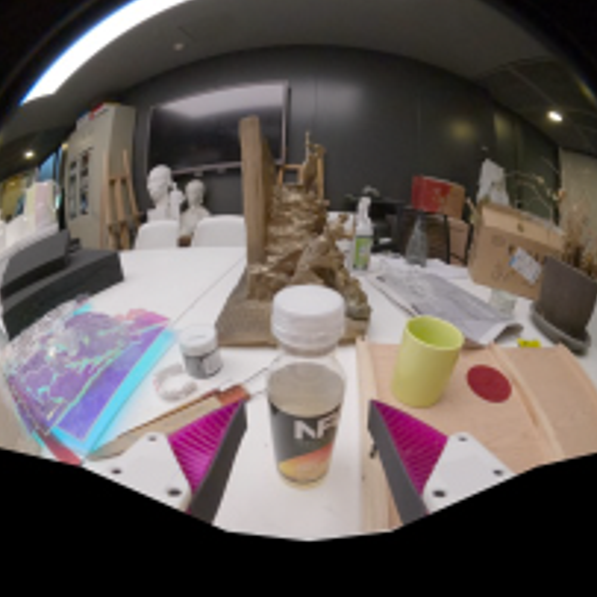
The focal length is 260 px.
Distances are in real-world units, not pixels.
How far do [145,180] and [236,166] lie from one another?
1159 mm

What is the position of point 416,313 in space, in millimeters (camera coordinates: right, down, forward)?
(250, 30, 508)

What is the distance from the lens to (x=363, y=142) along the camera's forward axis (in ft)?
6.599

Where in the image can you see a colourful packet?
[92,372]

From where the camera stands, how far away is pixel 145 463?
0.228 feet

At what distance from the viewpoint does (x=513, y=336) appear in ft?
1.401

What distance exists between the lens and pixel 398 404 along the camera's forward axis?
0.292 meters

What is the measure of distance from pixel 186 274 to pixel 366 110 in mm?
2265

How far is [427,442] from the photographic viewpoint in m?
0.093

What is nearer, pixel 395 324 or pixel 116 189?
pixel 395 324

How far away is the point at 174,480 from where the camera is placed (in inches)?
2.51

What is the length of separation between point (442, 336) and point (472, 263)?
0.707 metres

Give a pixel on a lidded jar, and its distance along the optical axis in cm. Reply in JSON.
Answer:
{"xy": [307, 404], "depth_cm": 13.8}

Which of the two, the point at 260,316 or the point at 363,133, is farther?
the point at 363,133

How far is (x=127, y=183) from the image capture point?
2128 mm

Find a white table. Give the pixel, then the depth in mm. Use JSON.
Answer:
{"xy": [239, 357], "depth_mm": 385}

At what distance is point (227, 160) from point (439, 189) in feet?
6.157

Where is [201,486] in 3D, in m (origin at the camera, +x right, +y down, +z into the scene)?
(-0.036, 0.067, 0.068)

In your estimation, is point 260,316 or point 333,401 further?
point 260,316

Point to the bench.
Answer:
[539, 422]

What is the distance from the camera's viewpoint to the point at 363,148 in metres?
2.036
